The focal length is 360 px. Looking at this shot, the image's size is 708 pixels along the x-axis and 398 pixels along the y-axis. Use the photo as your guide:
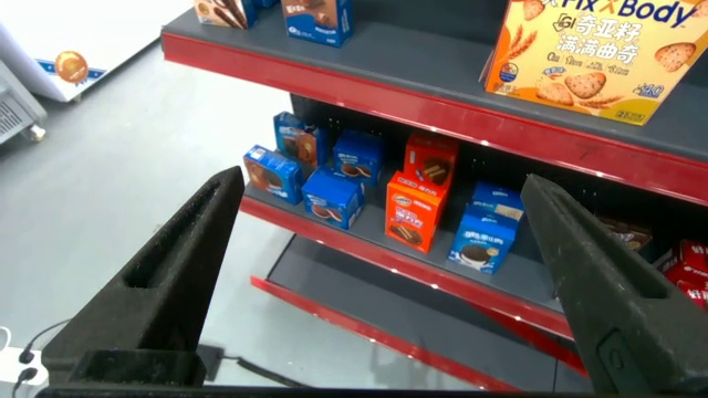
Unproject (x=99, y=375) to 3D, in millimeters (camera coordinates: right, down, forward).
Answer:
(-44, 30, 66)

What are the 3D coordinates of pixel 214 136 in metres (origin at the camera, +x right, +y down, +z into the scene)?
(-0.668, -0.342, 1.826)

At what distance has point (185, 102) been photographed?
198.8 centimetres

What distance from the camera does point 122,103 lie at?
6.571 ft

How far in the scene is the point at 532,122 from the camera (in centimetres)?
41.9

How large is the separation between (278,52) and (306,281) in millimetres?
832

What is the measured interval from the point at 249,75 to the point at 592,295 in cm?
54.7

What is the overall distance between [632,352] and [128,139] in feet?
7.00

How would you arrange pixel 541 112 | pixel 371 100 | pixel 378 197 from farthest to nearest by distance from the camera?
1. pixel 378 197
2. pixel 371 100
3. pixel 541 112

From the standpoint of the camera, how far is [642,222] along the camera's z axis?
0.67m

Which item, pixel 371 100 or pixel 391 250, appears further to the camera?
pixel 391 250

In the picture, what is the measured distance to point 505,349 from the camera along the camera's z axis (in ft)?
3.49

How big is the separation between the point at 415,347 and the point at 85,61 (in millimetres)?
2236

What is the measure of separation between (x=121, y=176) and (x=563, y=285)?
1.95 meters

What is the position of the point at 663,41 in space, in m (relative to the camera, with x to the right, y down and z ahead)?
(0.284, -0.150, 0.338)

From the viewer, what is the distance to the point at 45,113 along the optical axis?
6.177 feet

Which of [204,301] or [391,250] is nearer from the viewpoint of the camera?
[204,301]

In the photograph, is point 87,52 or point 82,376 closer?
point 82,376

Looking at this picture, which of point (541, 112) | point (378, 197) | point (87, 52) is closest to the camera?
point (541, 112)

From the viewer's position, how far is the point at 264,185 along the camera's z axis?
35.43 inches

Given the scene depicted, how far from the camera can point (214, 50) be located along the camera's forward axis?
0.56m

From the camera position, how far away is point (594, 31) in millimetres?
353

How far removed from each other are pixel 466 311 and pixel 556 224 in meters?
1.10
